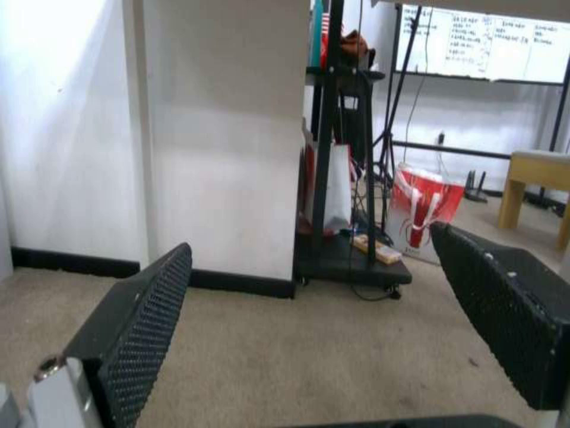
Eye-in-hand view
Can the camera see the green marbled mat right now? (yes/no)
No.
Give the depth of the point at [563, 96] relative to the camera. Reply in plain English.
The camera is 8.2 ft from the point at [563, 96].
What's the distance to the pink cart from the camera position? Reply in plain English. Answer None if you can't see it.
None
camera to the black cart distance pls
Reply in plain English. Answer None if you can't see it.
3.4 ft or so.
